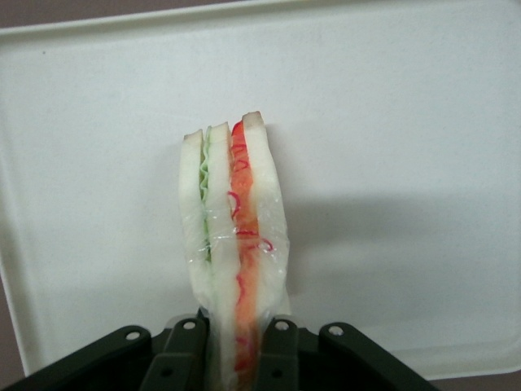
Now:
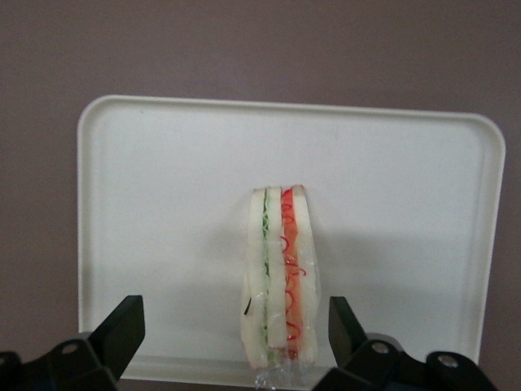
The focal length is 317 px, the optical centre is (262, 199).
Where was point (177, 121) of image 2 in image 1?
[97, 58]
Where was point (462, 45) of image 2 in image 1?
out of view
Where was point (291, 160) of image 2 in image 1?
[262, 87]
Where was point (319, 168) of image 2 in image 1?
[303, 90]
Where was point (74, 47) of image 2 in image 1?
out of view
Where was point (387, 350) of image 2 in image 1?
on the gripper
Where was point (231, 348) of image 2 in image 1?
hidden
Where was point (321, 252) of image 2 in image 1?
[323, 205]
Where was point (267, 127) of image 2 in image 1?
[222, 45]
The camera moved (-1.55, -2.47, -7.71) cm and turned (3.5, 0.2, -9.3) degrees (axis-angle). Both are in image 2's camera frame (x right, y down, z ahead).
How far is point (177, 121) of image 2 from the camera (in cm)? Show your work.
In image 1: (97, 58)
Lens distortion: small
With the camera's turn undone = (97, 58) rotated by (-3.5, -0.2, 9.3) degrees = (123, 56)
Shift in y = 56 - 121 = -65 px
Pixels from centre = 56 - 199 = -143 px
Depth = (focal length · move down - pixels from centre · move ahead) / shift = (317 · (-2.47) - (-143) · (-7.71)) / (-65) = (-782.99 - 1102.53) / (-65) = -1885.52 / (-65) = 29.0 cm
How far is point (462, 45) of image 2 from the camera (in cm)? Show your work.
In image 1: out of view, so can't triangulate
Estimated depth ≈ 27.4 cm
